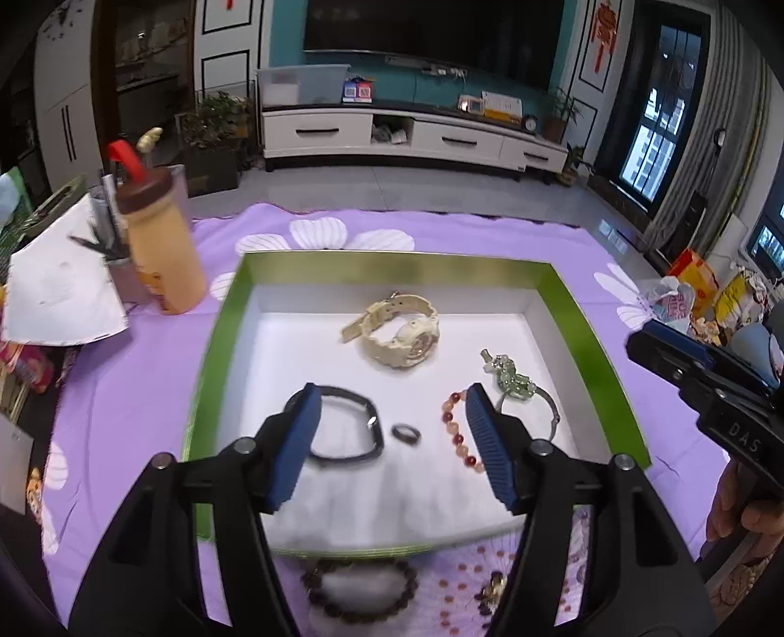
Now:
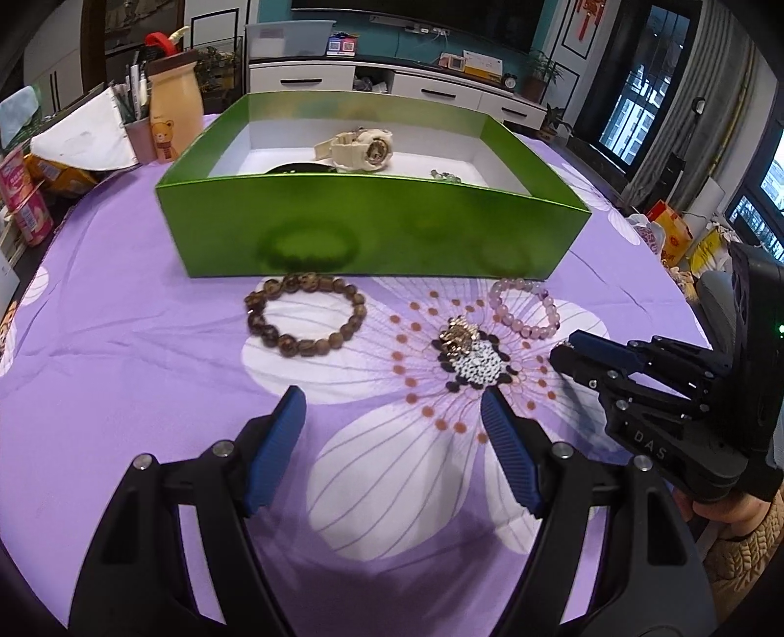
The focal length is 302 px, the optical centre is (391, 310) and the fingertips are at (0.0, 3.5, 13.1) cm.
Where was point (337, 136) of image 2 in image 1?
[368, 311]
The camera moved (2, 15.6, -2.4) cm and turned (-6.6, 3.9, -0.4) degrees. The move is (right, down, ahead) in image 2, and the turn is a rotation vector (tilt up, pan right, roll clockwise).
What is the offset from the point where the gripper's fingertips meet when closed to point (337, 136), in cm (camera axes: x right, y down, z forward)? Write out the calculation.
Match in image 1: (368, 311)
Lens distortion: too large to triangulate
Estimated depth ~ 27.6 cm
Right of the camera ~ -5.8 cm
Down from the camera ~ -18.4 cm
Offset = (right, down, depth) - fingertips = (-5.8, -18.4, 27.6) - (0.0, 3.5, 13.1) = (-5.8, -21.9, 14.5) cm
Between the fingers? no
